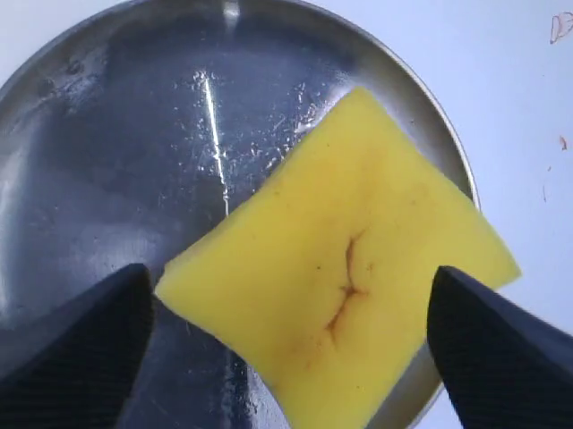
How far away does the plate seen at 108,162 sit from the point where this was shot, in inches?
I'd estimate 9.2 in.

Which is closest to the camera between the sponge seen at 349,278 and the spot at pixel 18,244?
Should be the sponge seen at 349,278.

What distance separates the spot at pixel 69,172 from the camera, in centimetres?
The spot at pixel 69,172 sits about 23.1 cm away.

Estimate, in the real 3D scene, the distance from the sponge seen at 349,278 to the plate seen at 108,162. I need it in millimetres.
Close to 139 mm.

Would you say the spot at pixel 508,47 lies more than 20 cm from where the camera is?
yes

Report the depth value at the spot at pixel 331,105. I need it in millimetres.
It's about 243 mm away.

